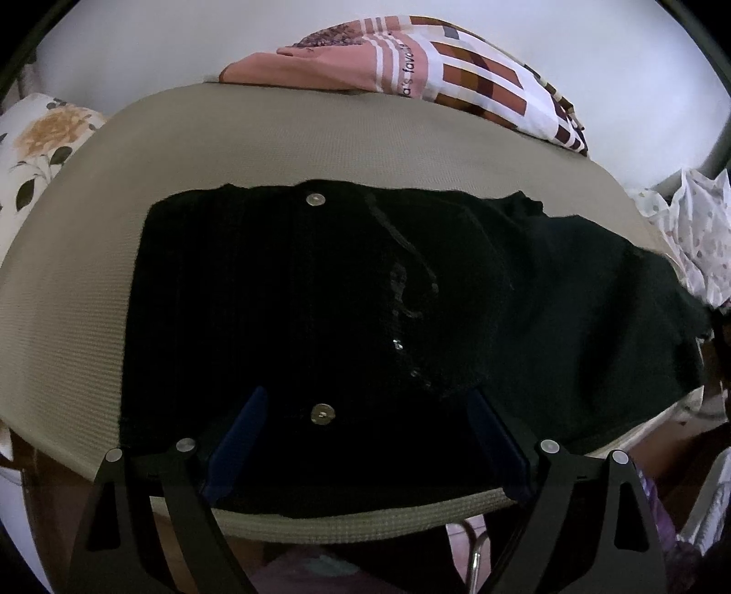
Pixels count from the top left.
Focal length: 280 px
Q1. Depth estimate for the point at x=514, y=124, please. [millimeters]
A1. 322 millimeters

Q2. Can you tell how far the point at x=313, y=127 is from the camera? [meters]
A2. 0.237 meters

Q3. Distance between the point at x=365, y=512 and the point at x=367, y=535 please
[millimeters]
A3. 14 millimeters

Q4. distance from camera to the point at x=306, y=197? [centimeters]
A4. 13.0 centimeters

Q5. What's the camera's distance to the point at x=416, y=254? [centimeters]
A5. 13.1 centimeters

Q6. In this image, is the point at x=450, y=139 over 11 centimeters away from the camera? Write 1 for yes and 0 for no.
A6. 1

